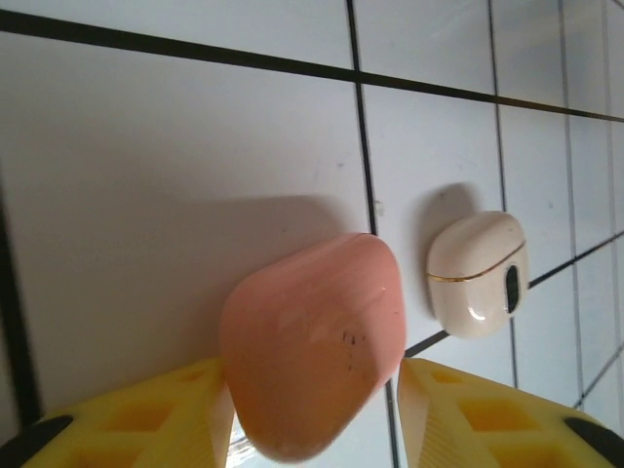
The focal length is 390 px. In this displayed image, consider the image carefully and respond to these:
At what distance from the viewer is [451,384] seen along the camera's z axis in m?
0.075

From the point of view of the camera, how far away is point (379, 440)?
0.444 ft

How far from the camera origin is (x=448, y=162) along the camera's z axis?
6.41 inches

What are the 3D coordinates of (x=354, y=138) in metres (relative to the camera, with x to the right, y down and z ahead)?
(0.015, -0.032, 0.127)

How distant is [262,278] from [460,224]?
0.311ft

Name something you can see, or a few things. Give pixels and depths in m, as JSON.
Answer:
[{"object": "cream charging case", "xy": [478, 276], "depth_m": 0.136}]

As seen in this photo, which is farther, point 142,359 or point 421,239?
point 421,239

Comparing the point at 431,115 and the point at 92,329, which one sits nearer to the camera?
the point at 92,329

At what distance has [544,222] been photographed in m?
0.228

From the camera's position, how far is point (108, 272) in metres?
0.081

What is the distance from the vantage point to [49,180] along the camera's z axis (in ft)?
0.243

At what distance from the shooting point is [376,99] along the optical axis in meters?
0.134

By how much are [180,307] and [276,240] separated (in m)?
0.031

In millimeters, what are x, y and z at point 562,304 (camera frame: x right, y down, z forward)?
(163, 44, 247)

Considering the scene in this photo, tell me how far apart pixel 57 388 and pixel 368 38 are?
0.434 feet

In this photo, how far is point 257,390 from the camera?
2.98 inches

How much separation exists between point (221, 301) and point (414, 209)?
85 millimetres

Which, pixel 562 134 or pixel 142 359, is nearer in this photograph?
pixel 142 359
